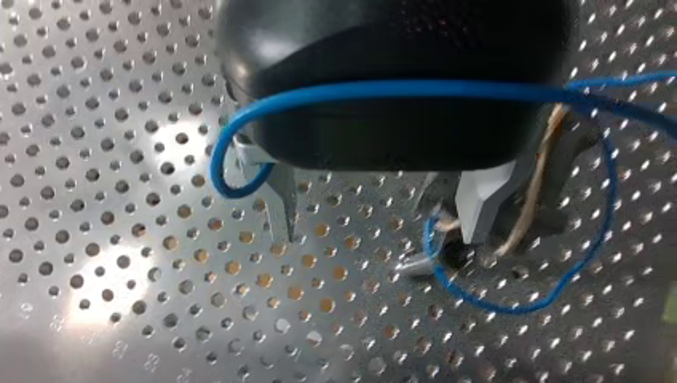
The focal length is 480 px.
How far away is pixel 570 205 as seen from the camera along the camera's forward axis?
299mm

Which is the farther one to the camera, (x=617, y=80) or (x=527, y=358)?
(x=617, y=80)

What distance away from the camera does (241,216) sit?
11.68 inches

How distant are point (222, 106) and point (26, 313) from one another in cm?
16.7

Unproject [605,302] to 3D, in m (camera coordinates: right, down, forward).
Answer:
(0.156, 0.057, 0.290)

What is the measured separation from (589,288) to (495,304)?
58 millimetres

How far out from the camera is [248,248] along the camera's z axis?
11.44 inches

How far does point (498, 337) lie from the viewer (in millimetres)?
287

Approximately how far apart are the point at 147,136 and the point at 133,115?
1.6 centimetres

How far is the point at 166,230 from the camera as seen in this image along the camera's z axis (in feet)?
0.96

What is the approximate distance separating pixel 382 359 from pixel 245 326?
0.08 meters

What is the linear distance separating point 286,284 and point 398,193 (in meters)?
0.09

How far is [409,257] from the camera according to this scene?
0.29 metres

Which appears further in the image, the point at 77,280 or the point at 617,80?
the point at 617,80

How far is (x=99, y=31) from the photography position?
0.31m

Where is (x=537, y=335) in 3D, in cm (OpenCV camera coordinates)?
(11.4, 7.6, 28.7)

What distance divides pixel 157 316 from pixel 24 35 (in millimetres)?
198

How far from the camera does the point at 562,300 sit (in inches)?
11.42

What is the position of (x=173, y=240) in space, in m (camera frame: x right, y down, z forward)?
(-0.102, 0.020, 0.291)

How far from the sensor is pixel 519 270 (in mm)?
292
